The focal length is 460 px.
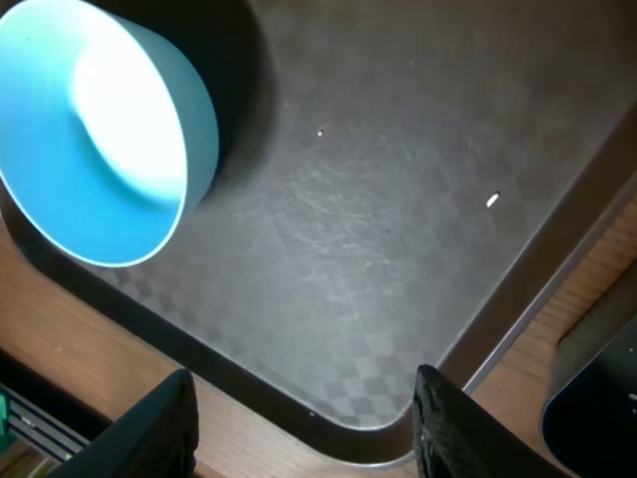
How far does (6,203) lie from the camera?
11.28 inches

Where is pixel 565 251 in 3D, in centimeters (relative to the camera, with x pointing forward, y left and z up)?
(18.0, -9.5, -0.5)

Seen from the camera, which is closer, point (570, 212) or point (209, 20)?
point (570, 212)

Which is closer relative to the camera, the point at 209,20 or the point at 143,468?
the point at 143,468

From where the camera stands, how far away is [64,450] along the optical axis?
0.374 meters

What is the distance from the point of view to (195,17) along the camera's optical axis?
207mm

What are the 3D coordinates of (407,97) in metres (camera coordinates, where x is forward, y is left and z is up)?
(0.189, -0.037, 0.058)

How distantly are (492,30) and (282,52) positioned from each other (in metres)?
0.085

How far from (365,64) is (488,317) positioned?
0.406 feet

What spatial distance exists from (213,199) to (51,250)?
0.144 m

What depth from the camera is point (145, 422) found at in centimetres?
6.8

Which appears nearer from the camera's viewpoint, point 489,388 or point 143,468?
point 143,468

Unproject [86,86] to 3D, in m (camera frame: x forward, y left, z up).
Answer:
(0.240, 0.125, 0.083)

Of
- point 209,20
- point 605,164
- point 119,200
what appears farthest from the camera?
point 119,200

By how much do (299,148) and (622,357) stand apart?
0.547 ft

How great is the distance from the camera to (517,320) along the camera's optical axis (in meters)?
0.195

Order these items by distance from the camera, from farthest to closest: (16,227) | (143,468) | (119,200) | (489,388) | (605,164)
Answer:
(16,227) > (119,200) > (489,388) > (605,164) > (143,468)

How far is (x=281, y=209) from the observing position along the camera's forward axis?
230 mm

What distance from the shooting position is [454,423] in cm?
7.0

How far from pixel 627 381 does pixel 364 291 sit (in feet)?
0.392

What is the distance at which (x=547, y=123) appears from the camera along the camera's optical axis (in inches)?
6.91

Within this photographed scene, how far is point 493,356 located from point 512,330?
0.050 feet

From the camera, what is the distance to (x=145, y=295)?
28.9 centimetres
